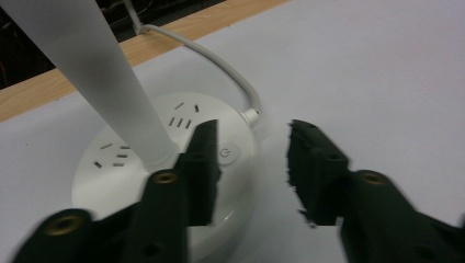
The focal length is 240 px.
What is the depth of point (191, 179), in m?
0.077
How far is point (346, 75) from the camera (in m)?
0.210
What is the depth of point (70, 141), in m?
0.205
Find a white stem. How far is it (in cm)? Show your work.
Location: (93, 70)
Edges: (78, 89), (121, 51)
Apparent span = √((121 − 78)² + (89 − 51)²) = 57 px
Physical span ≈ 2.2 cm
Depth = focal length × physical span / apparent span = 240 × 2.2 / 57 = 9.3 cm
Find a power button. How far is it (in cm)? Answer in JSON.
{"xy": [226, 152], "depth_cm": 14.5}
